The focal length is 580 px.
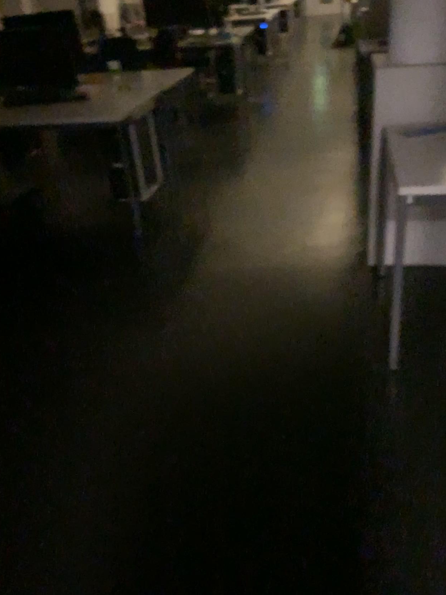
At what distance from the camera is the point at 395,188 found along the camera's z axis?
1950 millimetres

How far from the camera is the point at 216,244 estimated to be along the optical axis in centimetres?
338

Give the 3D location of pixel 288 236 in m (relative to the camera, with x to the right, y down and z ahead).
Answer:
(0.39, -0.36, 3.38)

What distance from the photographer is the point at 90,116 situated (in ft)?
11.2

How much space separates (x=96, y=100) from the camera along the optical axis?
380 cm

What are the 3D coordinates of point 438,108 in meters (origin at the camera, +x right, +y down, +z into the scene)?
(0.95, -0.84, 2.51)

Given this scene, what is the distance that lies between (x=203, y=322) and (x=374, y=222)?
1.24 metres

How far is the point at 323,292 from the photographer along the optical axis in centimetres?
277

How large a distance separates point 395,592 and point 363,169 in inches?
130

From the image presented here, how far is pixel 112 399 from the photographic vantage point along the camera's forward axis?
2208mm

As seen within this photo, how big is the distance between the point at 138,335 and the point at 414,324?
119 centimetres

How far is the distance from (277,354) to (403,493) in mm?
808

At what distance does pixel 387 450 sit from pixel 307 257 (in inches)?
56.9

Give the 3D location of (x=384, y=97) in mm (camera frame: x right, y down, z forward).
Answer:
(736, -909, 2589)

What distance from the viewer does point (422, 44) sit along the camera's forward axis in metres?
2.48

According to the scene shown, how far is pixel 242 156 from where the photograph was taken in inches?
190

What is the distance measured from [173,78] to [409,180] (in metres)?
2.97

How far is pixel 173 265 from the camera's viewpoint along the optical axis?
10.4 feet
